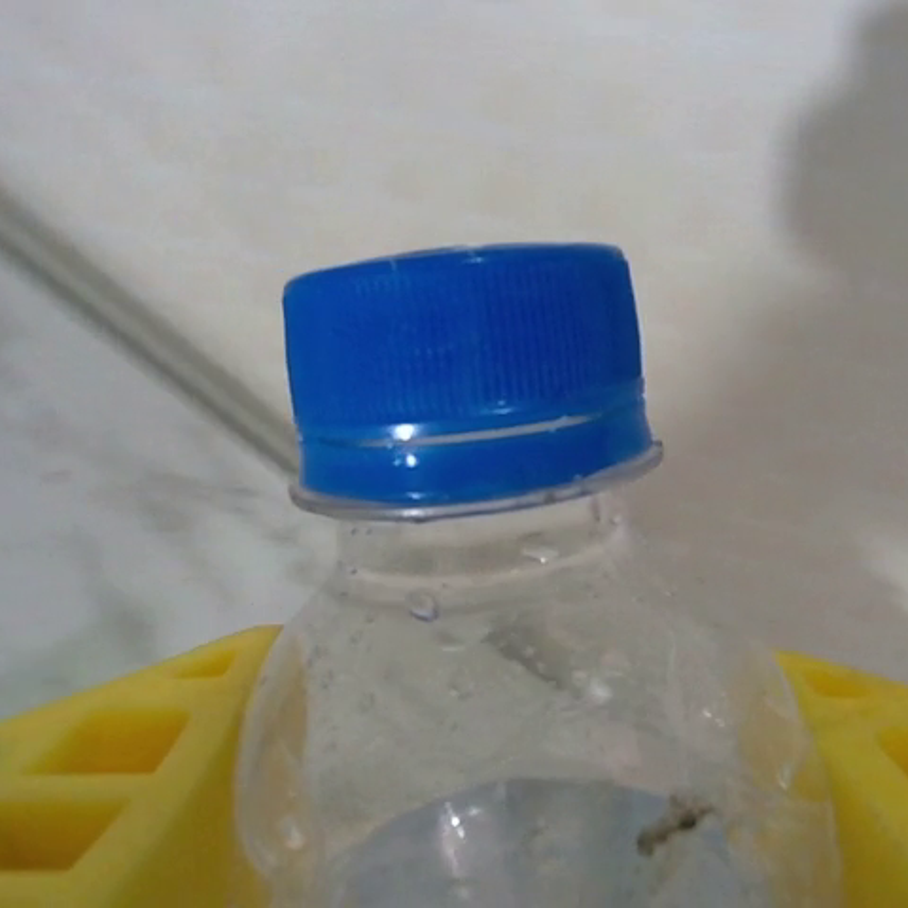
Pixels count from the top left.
Say the depth of the blue cap. Give it in inches. No need to be exact.
3
Does the blue cap fit in 2.4 in of space side to side?
yes
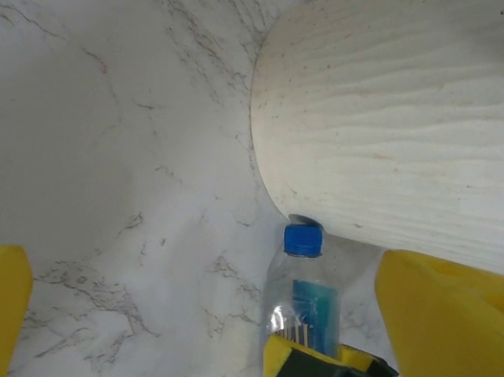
Say the depth of the blue cap. Give it in inches. No need to be exact.
12
